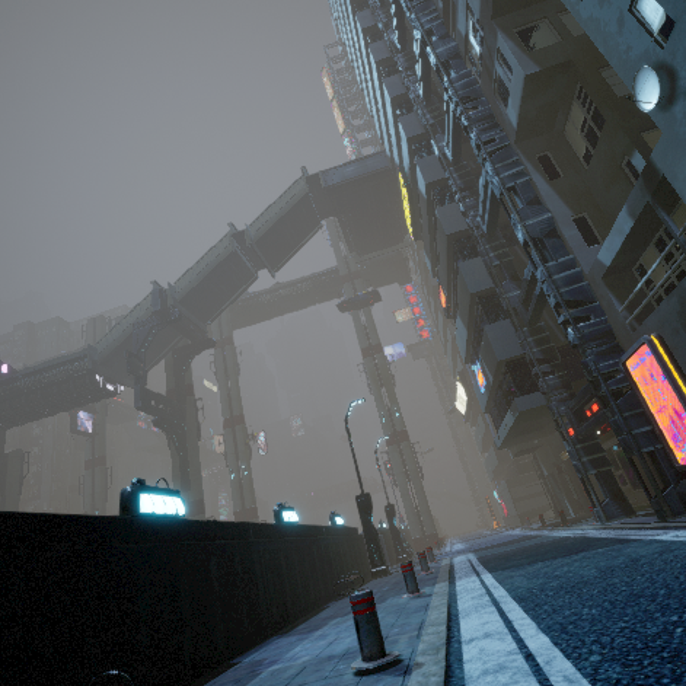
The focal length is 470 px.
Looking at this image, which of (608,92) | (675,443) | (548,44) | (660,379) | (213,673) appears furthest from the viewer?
(548,44)

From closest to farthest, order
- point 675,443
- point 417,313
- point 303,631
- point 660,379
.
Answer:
1. point 303,631
2. point 675,443
3. point 660,379
4. point 417,313

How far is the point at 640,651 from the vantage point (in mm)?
2967

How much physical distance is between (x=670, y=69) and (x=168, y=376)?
122 ft

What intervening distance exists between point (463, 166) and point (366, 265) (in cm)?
3300

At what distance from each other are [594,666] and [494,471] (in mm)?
46109

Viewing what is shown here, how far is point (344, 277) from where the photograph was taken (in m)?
50.8

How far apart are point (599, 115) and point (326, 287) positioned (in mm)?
41508

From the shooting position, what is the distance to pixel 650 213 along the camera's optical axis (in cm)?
1116

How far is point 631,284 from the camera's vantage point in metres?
13.8

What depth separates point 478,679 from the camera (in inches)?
132

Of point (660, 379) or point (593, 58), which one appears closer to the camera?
point (660, 379)

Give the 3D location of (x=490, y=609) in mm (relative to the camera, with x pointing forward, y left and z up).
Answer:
(5693, -1758, -3158)

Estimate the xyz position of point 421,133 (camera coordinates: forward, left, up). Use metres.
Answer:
(22.23, -3.85, 10.26)

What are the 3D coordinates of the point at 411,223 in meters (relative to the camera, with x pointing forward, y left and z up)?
(28.61, -4.27, 7.49)

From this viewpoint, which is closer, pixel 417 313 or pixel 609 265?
pixel 609 265

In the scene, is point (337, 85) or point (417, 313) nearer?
point (417, 313)

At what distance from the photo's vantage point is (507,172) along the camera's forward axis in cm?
1386

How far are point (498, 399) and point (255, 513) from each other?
3015cm

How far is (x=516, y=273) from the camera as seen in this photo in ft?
57.4

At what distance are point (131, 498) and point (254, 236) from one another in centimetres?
3107

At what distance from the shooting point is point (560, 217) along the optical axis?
51.8 ft

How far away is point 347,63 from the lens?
64583mm
